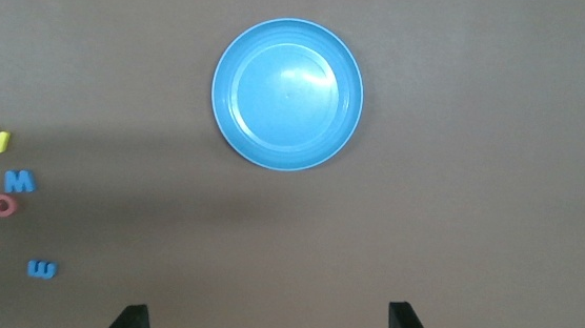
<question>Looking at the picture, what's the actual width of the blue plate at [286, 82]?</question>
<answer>About 19.8 cm, judging by the image.</answer>
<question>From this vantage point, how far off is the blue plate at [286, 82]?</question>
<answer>I'd say 55.2 cm.</answer>
